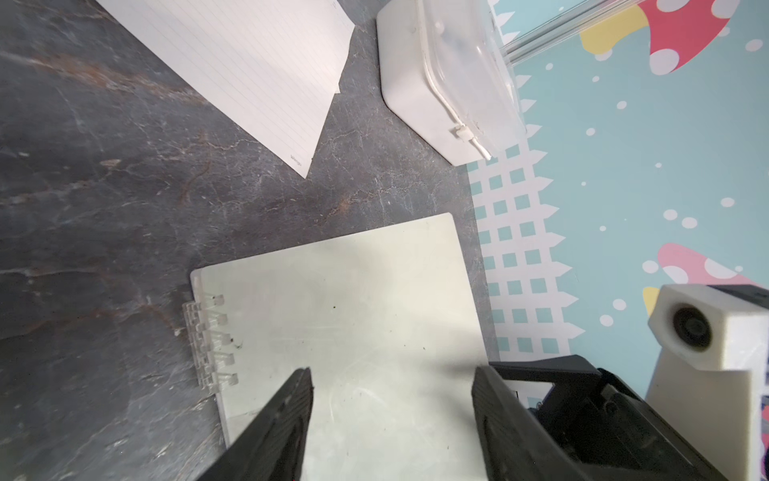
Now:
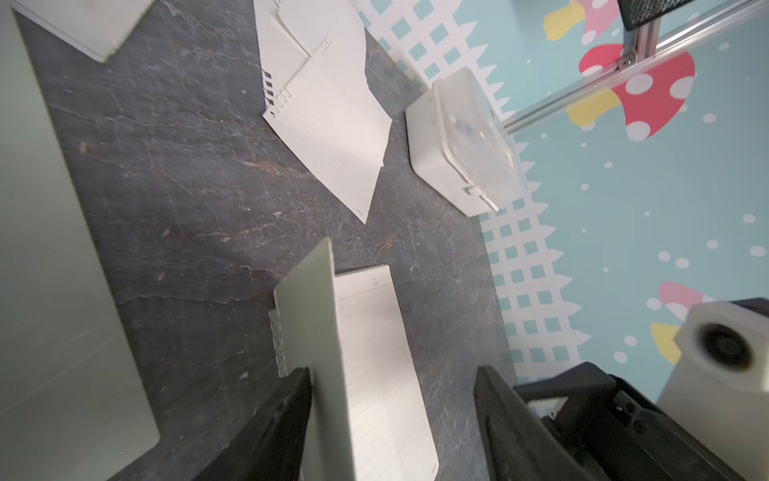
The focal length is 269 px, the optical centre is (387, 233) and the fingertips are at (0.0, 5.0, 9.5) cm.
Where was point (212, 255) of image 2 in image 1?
out of view
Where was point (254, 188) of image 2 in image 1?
[41, 111]
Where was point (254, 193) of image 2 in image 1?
[41, 120]
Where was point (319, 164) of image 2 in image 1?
[213, 77]
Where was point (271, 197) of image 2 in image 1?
[94, 132]
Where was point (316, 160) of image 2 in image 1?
[208, 70]
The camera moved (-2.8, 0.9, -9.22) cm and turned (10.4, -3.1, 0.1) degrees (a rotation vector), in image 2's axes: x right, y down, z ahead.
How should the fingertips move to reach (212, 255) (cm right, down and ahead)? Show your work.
Same point in image 1: out of view, so can't triangulate
Depth ≈ 17.7 cm
Right of the camera = (x - centre x) × depth / focal length = (212 - 387) × 17.7 / 269 = -11.5 cm
Down from the camera = (y - centre y) × depth / focal length = (255 - 233) × 17.7 / 269 = 1.4 cm
Offset = (right, down, depth) - fingertips = (-11.5, 1.4, 17.7) - (0.0, 5.0, 9.5) = (-11.5, -3.6, 8.2) cm
Between the fingers? no
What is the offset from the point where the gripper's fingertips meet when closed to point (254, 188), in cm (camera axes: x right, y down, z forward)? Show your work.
Same point in image 1: (41, 111)
Lens distortion: small
Without the rotation = (41, 111) rotated by (-10.4, 3.1, -0.1) degrees = (95, 172)
Parallax in x = 95 - 254 = -159 px
Pixels from centre = 95 - 387 = -292 px
Depth = (focal length × move right - pixels from centre × move ahead) / parallax = (269 × (-2.8) - (-292) × (-9.22)) / (-159) = (-753.2 - 2692.24) / (-159) = -3445.44 / (-159) = 21.7 cm
Right of the camera ≈ -10.7 cm
Down from the camera ≈ -3.4 cm
Offset = (right, down, depth) - fingertips = (-10.7, -3.4, 21.7) - (0.0, 5.0, 9.5) = (-10.7, -8.4, 12.2) cm
Between the fingers? no
